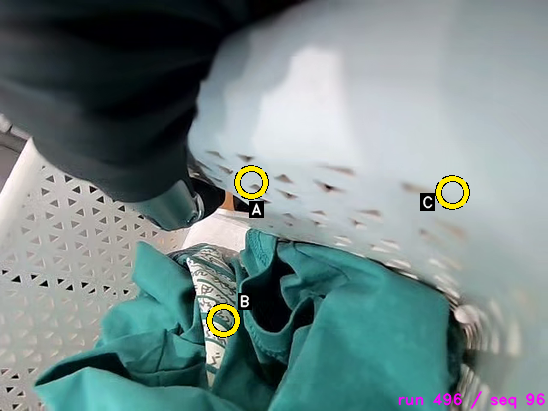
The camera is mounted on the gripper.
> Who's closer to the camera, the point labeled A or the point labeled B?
point labeled A
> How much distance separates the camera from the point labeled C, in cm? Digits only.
4.4
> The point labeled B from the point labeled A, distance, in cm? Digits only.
8.7
